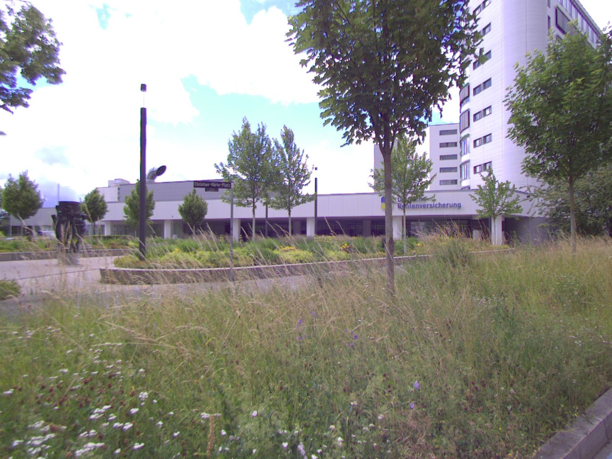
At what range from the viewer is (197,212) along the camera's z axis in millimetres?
42480

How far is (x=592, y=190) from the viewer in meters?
19.0

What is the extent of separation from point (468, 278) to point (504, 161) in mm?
44615

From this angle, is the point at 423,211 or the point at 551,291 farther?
the point at 423,211

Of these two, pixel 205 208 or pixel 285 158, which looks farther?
pixel 205 208

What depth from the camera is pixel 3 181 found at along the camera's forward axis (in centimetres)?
3092

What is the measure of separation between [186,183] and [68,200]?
1579 inches

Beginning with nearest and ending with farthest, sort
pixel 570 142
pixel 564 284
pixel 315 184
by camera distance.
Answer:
pixel 564 284, pixel 570 142, pixel 315 184

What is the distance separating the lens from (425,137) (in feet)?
19.0

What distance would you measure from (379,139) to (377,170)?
52.2 feet

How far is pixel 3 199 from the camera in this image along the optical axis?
30.9 metres

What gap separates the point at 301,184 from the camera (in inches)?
918

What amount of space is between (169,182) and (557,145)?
194 ft

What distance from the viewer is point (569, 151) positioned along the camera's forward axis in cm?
1055

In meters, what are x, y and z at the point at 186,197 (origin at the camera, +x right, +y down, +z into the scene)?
(-12.44, -3.22, 42.67)

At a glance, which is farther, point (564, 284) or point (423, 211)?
point (423, 211)

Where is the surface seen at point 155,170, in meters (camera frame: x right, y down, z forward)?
(-24.11, -9.05, 65.83)

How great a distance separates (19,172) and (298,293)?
33.2 metres

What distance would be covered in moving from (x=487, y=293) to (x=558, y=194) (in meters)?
14.4

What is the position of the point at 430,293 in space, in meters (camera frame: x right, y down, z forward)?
(1.99, 0.99, 6.46)

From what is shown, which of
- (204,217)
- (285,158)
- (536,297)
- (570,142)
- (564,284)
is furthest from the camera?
(204,217)

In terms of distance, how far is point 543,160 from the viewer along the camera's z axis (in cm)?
1184

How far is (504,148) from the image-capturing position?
152ft
